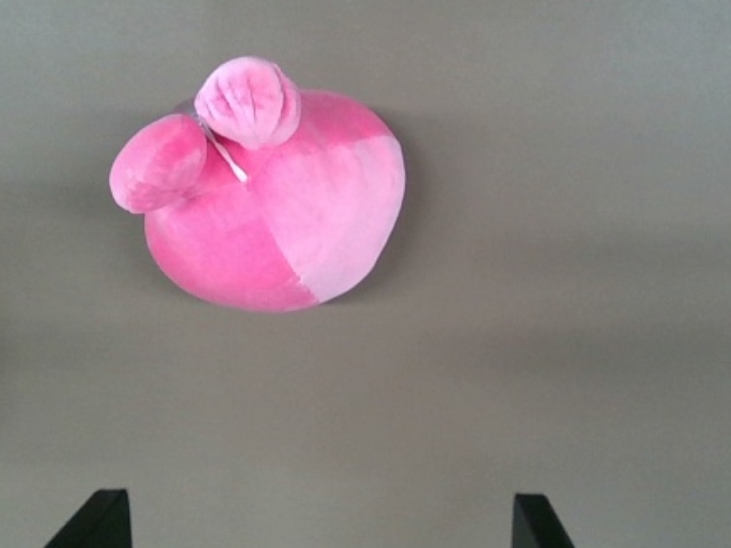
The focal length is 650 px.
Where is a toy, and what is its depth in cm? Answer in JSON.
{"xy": [264, 187], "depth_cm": 37.6}
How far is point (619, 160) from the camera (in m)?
0.528
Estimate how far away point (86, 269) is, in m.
0.544
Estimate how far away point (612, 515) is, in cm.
62.1
